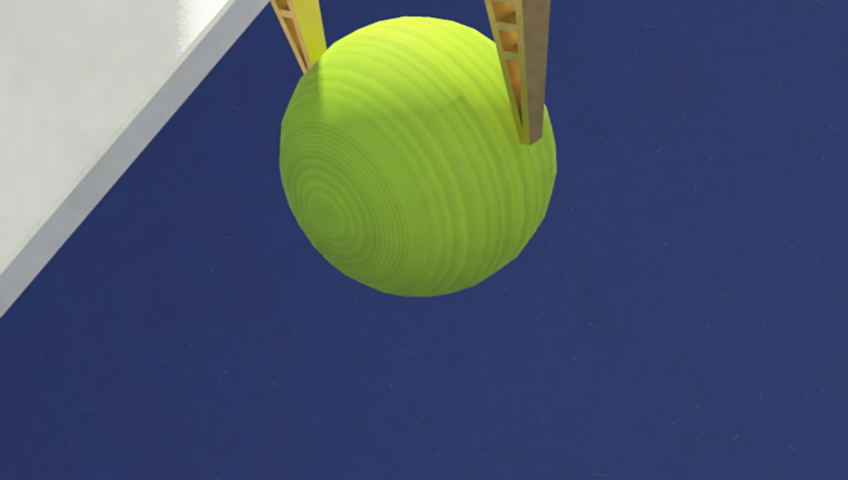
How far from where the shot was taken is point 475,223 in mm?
493

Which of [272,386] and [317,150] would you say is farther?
[272,386]

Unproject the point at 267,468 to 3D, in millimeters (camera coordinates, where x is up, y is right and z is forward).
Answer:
(-182, -124, 1401)

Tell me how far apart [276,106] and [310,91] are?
41.15 inches

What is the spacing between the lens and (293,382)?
1431 mm

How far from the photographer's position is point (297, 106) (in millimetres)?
508

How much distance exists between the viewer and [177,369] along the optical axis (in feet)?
4.729

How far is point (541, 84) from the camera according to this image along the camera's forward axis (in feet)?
1.583

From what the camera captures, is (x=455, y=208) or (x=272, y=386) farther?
(x=272, y=386)

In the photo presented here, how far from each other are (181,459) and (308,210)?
93.2 cm

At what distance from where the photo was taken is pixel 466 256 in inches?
19.68

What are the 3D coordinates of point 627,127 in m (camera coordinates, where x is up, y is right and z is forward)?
(0.097, 0.175, 1.514)

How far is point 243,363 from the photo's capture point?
4.726 feet

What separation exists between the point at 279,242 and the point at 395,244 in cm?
99.7

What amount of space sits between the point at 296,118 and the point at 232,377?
37.37 inches

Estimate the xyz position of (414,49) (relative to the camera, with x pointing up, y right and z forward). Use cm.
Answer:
(5.4, -0.3, 49.5)

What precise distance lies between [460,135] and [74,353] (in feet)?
3.344

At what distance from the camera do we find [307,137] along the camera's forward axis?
1.641ft

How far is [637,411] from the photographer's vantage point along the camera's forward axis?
140.4 centimetres

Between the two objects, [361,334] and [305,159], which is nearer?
[305,159]
